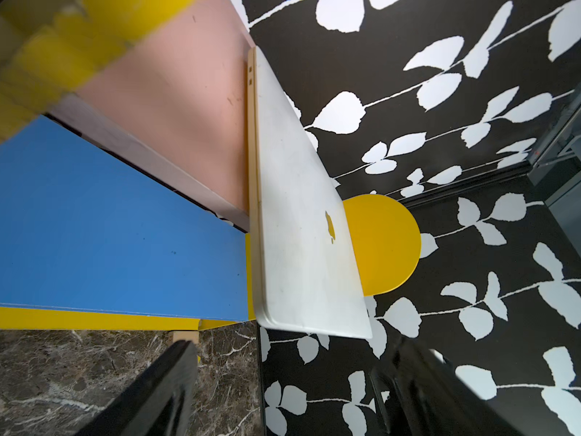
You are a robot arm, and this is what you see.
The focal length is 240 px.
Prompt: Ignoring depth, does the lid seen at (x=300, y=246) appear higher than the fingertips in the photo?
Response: yes

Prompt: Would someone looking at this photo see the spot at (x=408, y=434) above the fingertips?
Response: no

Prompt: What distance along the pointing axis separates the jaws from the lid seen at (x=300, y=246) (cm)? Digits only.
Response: 7.9

